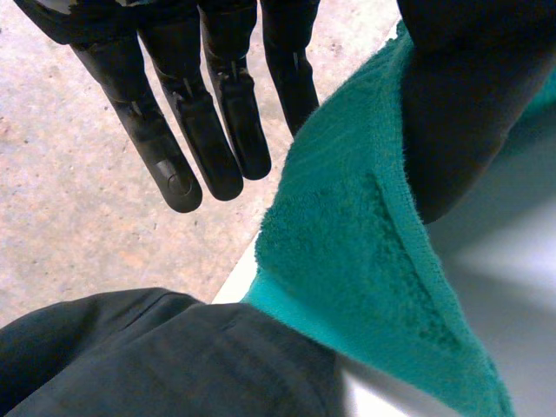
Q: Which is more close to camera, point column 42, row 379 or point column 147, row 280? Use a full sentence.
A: Checking point column 42, row 379 against point column 147, row 280, the one with less depth is point column 42, row 379.
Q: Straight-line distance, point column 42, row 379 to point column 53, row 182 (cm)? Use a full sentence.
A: As the crow flies, point column 42, row 379 to point column 53, row 182 is 45 centimeters.
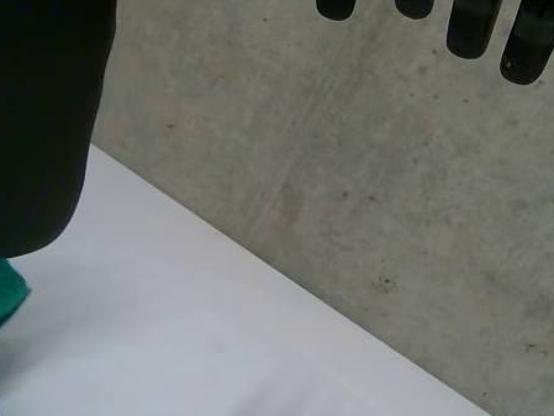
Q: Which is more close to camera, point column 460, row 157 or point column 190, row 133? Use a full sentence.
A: Checking point column 460, row 157 against point column 190, row 133, the one with less depth is point column 460, row 157.
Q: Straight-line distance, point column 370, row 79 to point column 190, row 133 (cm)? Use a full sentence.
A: As the crow flies, point column 370, row 79 to point column 190, row 133 is 30 centimeters.
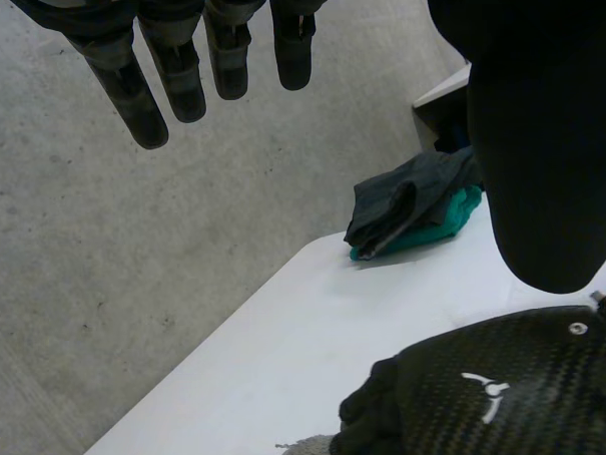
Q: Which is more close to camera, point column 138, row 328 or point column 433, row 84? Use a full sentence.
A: Checking point column 138, row 328 against point column 433, row 84, the one with less depth is point column 138, row 328.
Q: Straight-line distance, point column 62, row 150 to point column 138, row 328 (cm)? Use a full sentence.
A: As the crow flies, point column 62, row 150 to point column 138, row 328 is 32 centimeters.
